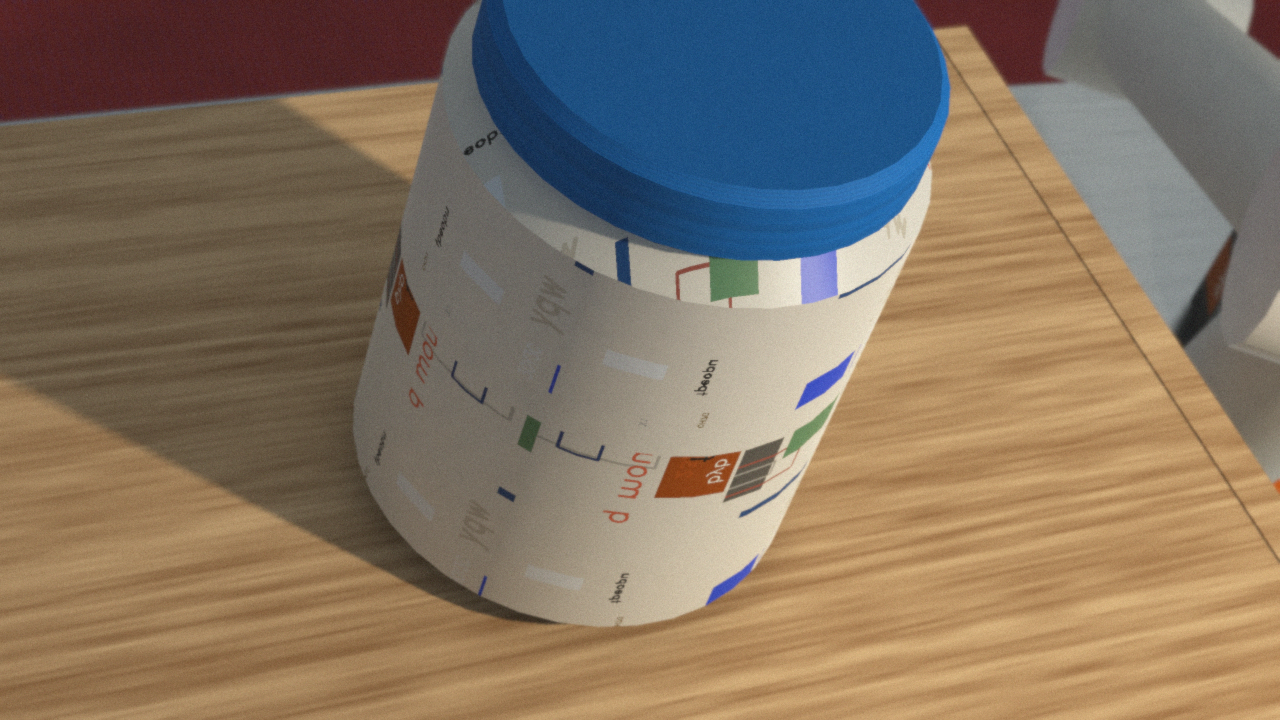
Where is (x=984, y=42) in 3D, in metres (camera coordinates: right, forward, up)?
(0.322, 2.398, 0.297)

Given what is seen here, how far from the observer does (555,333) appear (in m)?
0.391

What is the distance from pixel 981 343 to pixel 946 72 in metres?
0.127

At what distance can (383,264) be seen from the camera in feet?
1.617

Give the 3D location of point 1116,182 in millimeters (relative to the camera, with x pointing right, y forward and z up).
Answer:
(240, 1294, 90)

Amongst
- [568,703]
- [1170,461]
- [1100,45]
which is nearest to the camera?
[568,703]

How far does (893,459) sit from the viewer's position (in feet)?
1.617

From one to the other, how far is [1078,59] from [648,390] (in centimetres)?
76.9

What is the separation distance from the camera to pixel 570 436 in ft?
1.329

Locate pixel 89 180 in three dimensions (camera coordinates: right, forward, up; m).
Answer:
(-0.105, 0.488, 0.034)

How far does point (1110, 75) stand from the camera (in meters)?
1.108

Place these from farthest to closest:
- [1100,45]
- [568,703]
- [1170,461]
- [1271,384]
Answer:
[1100,45] → [1271,384] → [1170,461] → [568,703]

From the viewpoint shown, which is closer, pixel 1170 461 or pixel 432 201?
pixel 432 201

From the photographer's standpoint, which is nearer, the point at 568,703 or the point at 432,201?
the point at 432,201

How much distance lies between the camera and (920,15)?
40.7cm

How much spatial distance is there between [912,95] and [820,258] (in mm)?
30

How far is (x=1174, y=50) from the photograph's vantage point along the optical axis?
0.971 m

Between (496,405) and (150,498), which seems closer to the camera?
(496,405)

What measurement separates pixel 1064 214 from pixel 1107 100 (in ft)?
2.641

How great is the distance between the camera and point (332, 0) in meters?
2.206

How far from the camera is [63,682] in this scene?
1.358 ft

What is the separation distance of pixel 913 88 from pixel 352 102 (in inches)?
6.35

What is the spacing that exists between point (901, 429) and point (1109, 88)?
67.4 centimetres
